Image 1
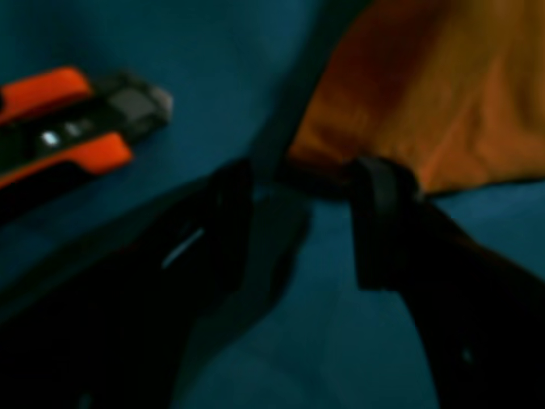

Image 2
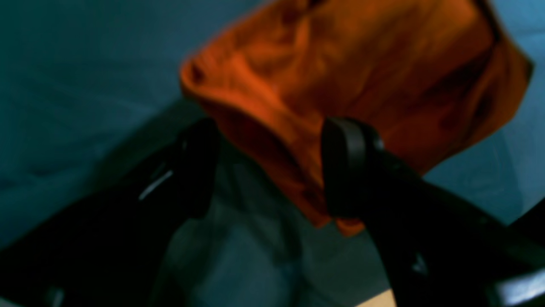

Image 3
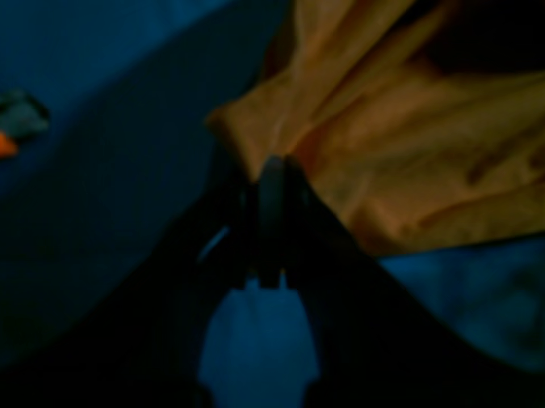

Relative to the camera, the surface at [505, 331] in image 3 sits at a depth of 0.173 metres.
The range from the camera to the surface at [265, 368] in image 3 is 0.158 metres.
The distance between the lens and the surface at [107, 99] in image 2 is 0.150 metres.
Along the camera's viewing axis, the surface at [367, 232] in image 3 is 0.150 metres out.
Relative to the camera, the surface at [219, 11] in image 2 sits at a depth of 0.164 metres.
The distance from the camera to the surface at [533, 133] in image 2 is 0.204 metres.
